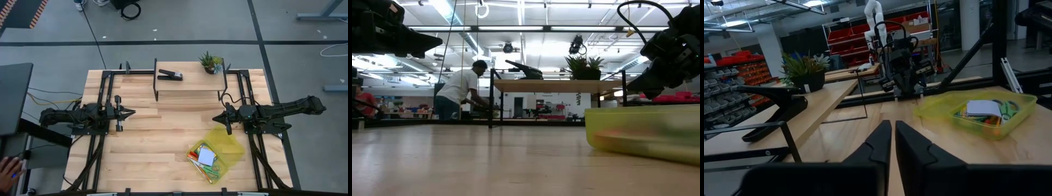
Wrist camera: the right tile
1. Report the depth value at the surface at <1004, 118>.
around 43.9 cm
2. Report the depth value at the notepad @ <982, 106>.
around 46.1 cm
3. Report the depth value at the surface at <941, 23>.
around 453.8 cm
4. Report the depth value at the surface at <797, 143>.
around 24.4 cm
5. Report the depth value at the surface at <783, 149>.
around 23.4 cm
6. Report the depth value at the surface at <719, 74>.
around 318.4 cm
